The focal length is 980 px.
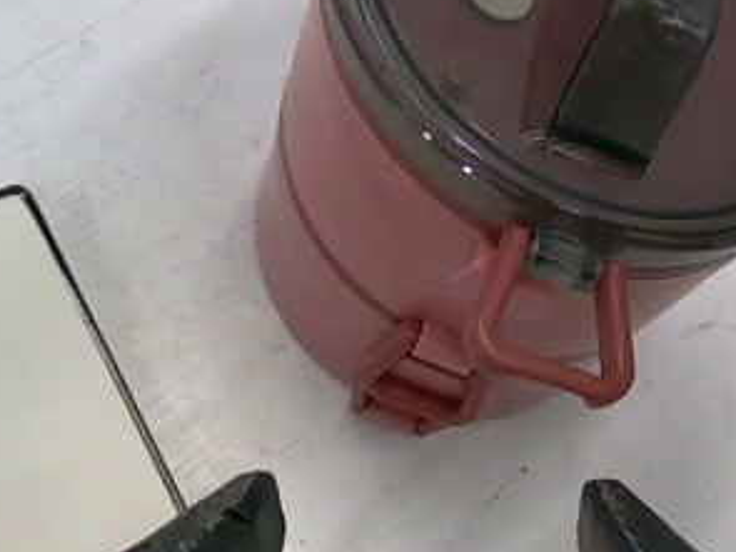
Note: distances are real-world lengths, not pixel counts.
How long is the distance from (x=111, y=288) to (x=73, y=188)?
3.9 centimetres

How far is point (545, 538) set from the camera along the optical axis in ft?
1.13

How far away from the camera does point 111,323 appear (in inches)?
13.45

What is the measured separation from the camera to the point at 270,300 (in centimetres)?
35.7

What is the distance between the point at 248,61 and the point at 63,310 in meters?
0.13

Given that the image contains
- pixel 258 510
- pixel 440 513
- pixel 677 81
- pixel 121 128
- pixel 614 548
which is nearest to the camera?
pixel 614 548

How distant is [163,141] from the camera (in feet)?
1.23

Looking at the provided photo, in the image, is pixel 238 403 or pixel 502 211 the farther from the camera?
pixel 238 403

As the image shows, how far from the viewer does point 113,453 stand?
0.32 metres

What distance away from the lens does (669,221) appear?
224mm

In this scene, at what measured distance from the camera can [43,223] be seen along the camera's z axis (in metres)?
0.33

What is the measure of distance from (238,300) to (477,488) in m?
0.11

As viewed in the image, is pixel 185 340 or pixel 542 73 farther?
pixel 185 340

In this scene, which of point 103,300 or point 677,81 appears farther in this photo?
point 103,300

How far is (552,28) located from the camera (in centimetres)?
24.8

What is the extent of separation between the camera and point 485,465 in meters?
0.35

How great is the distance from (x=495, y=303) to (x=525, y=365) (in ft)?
0.05

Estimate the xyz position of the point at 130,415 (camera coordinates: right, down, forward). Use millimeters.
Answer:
(-75, 45, 316)

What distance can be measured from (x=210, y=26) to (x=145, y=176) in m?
0.07

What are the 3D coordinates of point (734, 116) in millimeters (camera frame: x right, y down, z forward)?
(93, -40, 246)

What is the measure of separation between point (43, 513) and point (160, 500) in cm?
3.7

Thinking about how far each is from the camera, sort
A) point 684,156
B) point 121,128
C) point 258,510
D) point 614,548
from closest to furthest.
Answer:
point 614,548
point 258,510
point 684,156
point 121,128

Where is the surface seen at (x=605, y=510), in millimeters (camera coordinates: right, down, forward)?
(30, 30, 121)
